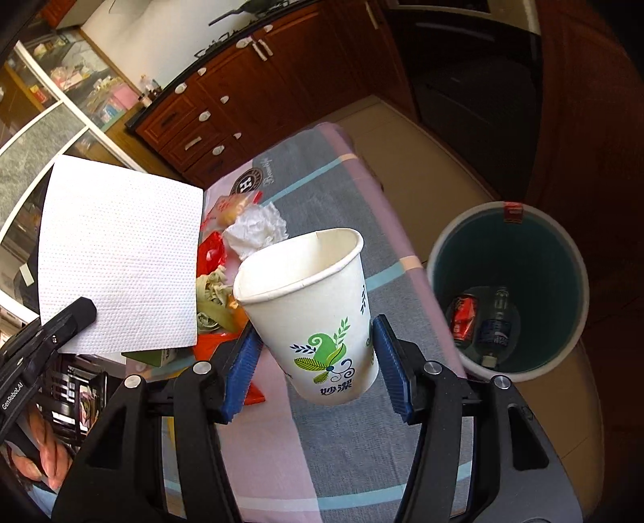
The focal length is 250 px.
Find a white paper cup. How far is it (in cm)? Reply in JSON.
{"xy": [313, 305], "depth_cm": 9.0}
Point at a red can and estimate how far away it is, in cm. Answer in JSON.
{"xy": [462, 318], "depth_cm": 39.2}
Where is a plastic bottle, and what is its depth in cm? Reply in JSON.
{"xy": [497, 322], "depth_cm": 35.3}
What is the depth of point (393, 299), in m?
0.229
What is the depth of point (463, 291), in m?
0.424
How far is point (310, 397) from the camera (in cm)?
11.5
